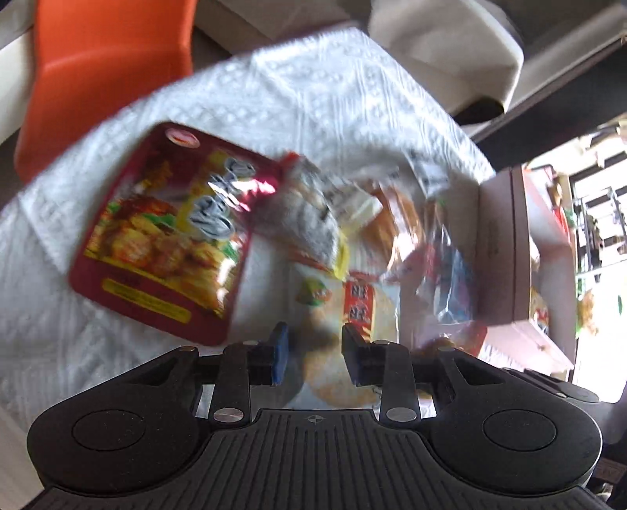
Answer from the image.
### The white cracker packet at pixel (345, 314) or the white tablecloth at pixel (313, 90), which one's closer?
white cracker packet

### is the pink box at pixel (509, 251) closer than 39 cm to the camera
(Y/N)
Y

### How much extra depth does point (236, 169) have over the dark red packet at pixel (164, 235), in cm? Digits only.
2.6

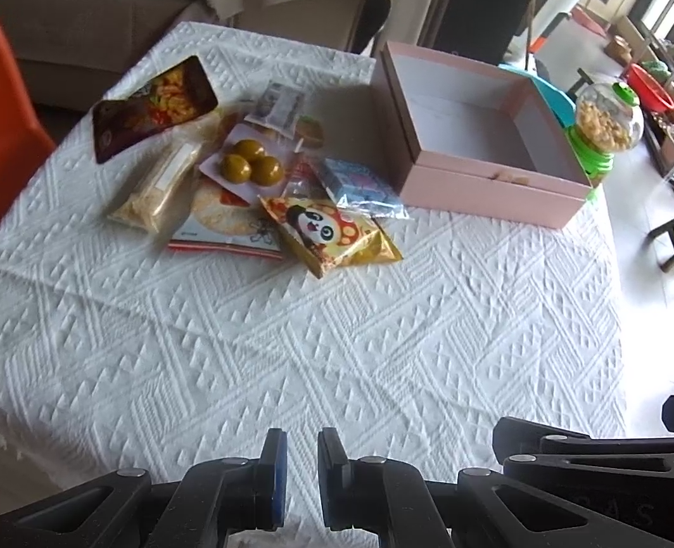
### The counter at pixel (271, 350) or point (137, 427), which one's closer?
point (137, 427)

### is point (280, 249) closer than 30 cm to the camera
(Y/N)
N

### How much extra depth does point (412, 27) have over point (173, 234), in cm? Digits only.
73.4

